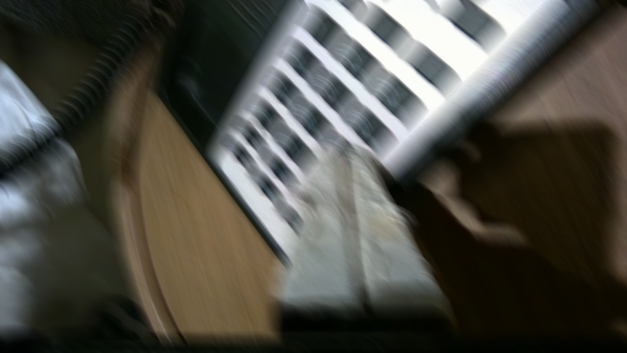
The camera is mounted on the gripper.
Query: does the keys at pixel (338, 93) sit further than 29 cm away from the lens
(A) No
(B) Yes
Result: (A)
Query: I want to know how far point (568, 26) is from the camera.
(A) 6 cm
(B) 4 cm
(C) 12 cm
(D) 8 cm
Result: (D)
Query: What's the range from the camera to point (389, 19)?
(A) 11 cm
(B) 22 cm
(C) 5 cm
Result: (A)
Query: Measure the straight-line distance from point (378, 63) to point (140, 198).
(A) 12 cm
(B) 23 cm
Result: (B)
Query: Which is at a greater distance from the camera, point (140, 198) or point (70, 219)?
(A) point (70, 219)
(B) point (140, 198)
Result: (A)
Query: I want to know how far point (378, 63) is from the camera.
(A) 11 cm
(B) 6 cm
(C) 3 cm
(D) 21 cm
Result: (A)
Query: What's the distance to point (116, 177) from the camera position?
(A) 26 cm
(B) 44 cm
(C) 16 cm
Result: (A)
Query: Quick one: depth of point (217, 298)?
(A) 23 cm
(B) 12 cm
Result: (A)
